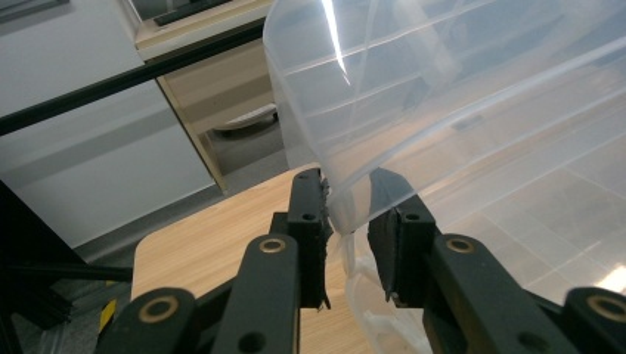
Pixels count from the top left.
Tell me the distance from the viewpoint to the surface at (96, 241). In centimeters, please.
approx. 139 centimeters
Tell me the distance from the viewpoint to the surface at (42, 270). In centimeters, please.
approx. 108 centimeters
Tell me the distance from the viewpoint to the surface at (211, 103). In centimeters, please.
approx. 136 centimeters
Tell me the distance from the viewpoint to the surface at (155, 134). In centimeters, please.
approx. 130 centimeters
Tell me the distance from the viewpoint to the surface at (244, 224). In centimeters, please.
approx. 46 centimeters
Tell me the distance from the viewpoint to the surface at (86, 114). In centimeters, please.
approx. 117 centimeters
